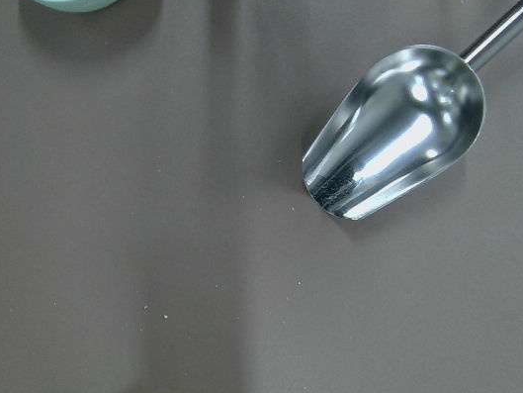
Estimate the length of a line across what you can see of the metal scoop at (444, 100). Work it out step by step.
True size ~ 9.0 cm
Edge pixels: (394, 53), (479, 133)
Size in pixels = sqrt((479 - 394)**2 + (133 - 53)**2) = 117 px
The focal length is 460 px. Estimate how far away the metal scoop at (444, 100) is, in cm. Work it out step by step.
Distance from the camera = focal length * true size / size in pixels = 460 * 9.0 / 117 = 35.4 cm
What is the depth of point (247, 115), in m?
0.401
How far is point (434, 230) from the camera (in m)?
0.382
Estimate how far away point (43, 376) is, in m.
0.404
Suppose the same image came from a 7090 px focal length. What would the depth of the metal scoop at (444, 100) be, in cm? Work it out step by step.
Distance from the camera = focal length * true size / size in pixels = 7090 * 9.0 / 117 = 545.4 cm
